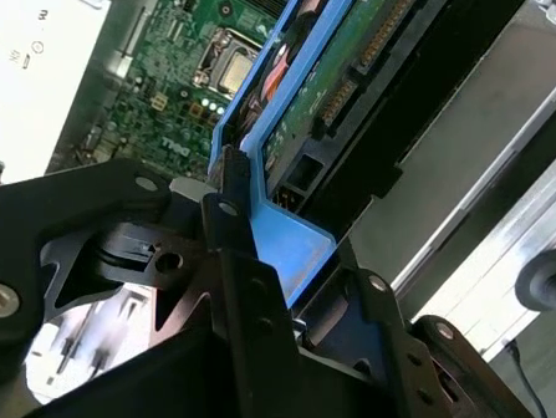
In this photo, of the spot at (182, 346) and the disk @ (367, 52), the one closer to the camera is the spot at (182, 346).
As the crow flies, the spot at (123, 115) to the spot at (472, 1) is 35 centimeters.
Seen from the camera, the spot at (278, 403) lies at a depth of 7 centimeters.
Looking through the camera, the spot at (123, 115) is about 42 centimeters away.
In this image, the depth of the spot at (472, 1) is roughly 12 centimeters.
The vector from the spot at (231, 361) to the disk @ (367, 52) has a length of 9 centimeters.
